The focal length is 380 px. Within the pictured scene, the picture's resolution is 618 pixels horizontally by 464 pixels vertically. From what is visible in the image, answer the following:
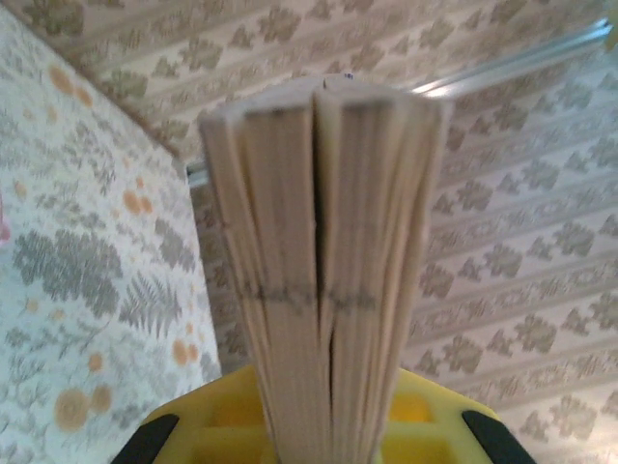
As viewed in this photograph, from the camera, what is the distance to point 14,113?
0.397 metres

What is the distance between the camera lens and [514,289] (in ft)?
2.318

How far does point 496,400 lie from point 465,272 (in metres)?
0.233

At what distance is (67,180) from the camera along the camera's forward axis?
0.445m

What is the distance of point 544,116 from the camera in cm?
79.0

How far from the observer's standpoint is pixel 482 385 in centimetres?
66.9

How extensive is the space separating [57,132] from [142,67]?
0.207 m

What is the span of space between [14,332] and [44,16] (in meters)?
0.413

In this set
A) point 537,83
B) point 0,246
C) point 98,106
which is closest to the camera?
point 0,246

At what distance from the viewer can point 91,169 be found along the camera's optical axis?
1.630 ft

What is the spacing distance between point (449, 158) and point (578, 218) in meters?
0.272

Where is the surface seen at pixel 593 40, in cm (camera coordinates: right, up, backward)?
(60.9, 41.7, -80.7)

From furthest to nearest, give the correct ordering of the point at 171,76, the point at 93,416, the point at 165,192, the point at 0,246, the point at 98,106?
the point at 165,192 > the point at 171,76 > the point at 98,106 > the point at 93,416 > the point at 0,246

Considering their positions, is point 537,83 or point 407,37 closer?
point 407,37

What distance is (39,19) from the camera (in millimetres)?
489

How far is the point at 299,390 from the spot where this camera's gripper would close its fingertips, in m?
0.042

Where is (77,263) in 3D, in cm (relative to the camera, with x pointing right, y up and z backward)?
(-26.4, -3.5, -41.9)

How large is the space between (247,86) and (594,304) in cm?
74.9

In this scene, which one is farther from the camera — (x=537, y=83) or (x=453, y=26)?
(x=537, y=83)

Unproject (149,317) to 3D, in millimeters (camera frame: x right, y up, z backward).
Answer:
(-227, -118, -520)

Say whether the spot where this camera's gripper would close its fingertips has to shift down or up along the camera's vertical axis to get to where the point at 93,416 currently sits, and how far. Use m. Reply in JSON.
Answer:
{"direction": "down", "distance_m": 0.150}

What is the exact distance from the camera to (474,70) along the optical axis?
32.54 inches

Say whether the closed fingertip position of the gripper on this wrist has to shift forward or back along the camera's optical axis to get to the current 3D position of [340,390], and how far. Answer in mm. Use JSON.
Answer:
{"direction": "back", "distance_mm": 40}

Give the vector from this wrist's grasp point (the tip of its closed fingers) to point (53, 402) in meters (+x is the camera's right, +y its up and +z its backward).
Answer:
(-0.236, -0.119, -0.243)

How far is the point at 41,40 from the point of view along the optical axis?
1.606 feet

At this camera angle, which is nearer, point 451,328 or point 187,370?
point 187,370

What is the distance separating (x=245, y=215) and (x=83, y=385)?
1.392ft
